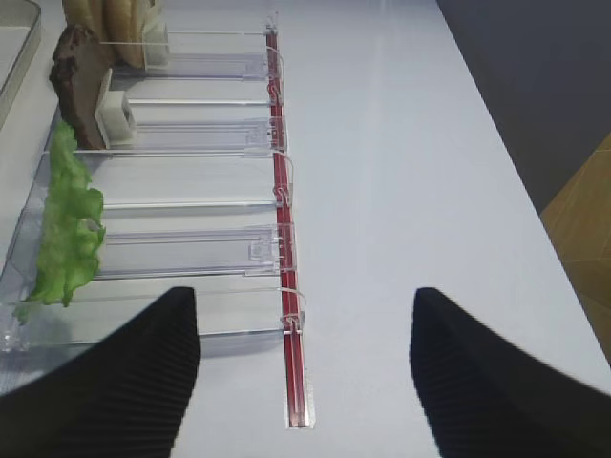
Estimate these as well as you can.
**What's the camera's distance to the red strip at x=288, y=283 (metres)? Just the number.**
0.32

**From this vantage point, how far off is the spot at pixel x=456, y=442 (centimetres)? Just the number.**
9

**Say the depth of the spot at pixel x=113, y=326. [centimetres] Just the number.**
29

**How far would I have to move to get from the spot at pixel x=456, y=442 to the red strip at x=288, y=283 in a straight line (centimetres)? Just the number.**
23

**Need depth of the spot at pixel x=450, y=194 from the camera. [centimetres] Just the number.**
38

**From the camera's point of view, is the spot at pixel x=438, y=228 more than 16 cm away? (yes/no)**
Yes

